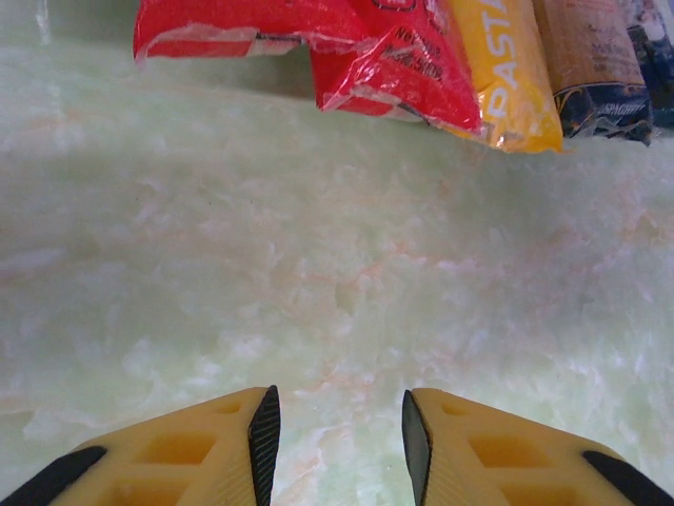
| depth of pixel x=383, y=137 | 29 centimetres |
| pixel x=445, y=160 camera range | 31 centimetres |
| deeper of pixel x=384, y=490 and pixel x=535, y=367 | pixel x=535, y=367 |
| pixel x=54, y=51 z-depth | 20 centimetres |
